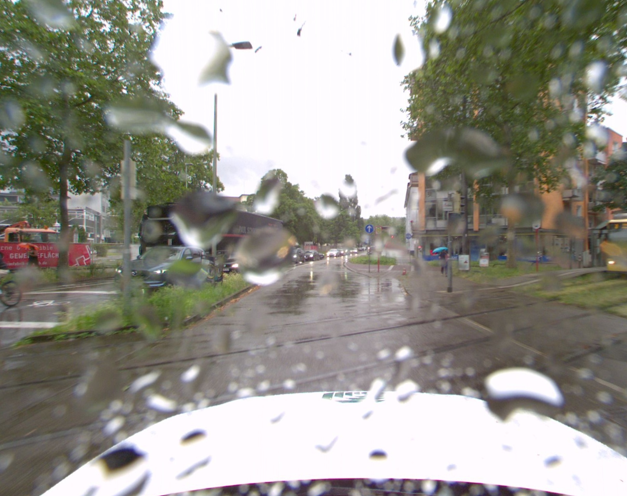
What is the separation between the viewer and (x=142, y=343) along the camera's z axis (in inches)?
305

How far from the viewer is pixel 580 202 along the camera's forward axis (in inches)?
1437

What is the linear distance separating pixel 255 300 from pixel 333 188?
1466 cm

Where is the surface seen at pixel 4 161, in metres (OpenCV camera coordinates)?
(-14.29, -3.98, 19.12)

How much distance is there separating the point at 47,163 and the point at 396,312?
20.0 m

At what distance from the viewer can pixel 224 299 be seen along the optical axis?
1083 centimetres

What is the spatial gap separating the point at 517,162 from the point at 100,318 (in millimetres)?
25908

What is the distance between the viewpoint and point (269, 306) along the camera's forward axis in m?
10.3

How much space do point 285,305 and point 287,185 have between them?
57.2 m

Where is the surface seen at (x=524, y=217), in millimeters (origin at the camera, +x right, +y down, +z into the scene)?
(18513, -2649, 31449)

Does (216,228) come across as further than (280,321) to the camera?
Yes

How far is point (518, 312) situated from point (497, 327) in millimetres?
1984

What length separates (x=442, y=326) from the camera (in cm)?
737

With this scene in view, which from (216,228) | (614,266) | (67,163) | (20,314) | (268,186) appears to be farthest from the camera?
(268,186)

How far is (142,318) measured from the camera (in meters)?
7.77

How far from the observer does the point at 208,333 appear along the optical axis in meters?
7.32

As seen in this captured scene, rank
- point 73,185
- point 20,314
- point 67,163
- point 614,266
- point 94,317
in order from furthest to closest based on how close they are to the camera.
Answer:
point 73,185 > point 67,163 > point 614,266 > point 20,314 > point 94,317

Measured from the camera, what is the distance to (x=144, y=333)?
7.53 meters

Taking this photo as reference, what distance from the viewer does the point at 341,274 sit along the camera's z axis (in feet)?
82.4

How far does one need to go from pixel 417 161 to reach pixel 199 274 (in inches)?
328

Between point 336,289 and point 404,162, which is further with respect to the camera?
point 336,289

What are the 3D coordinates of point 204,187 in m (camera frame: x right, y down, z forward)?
(-10.77, -5.96, 39.25)

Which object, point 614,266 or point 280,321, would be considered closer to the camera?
point 280,321
